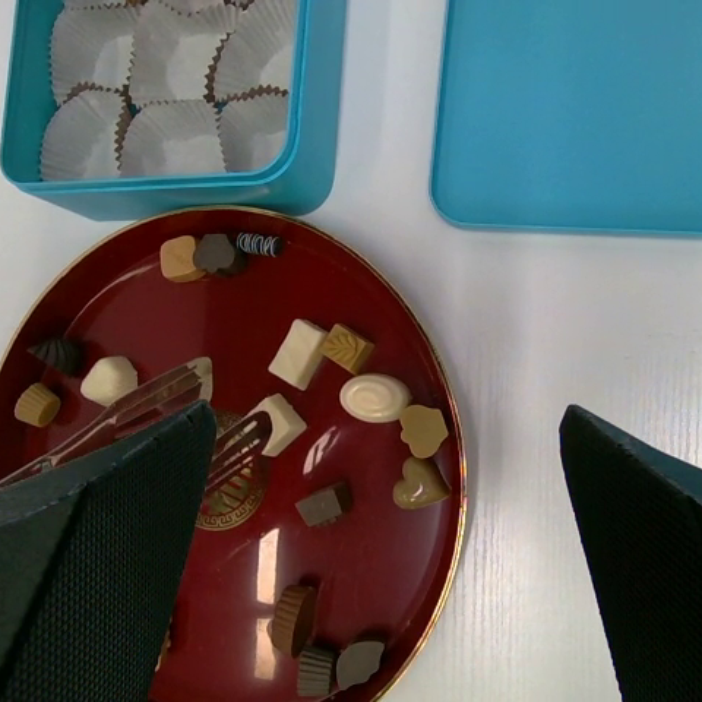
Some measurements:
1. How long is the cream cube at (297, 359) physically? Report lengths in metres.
0.034 metres or so.
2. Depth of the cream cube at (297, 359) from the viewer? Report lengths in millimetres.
The cream cube at (297, 359) sits about 315 millimetres away.
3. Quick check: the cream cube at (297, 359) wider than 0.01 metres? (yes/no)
yes
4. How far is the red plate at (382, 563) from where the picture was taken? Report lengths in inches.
Roughly 12.0 inches from the viewpoint.
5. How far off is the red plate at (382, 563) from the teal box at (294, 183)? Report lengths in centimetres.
My estimate is 20.8 centimetres.
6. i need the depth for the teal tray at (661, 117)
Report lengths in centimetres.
Around 29.6 centimetres.
